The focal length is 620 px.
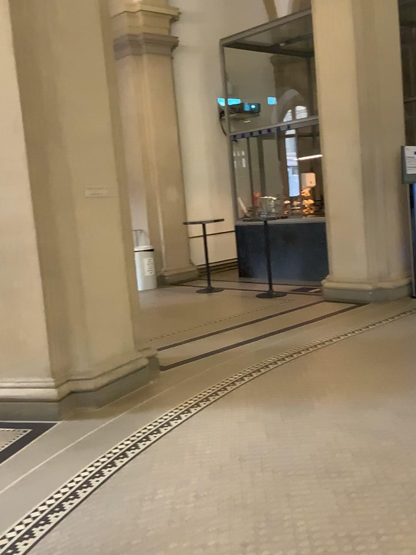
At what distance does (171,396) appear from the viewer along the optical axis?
462cm

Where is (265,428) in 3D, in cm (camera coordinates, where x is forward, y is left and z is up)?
(388, -35, -93)

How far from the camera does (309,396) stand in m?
4.39

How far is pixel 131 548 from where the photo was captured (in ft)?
8.85

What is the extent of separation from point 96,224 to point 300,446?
223cm

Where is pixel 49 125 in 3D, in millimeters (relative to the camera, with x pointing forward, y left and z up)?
(4448, 1140, 1094)

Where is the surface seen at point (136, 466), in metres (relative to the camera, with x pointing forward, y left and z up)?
(3.49, 0.39, -1.05)

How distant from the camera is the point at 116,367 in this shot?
4.96m

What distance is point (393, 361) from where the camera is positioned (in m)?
4.98

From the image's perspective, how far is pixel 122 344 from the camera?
500 centimetres

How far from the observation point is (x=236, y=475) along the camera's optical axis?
3284 mm

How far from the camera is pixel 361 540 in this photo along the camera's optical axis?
2601mm

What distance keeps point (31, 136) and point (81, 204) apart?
0.59m

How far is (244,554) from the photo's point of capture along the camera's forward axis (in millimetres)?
2586
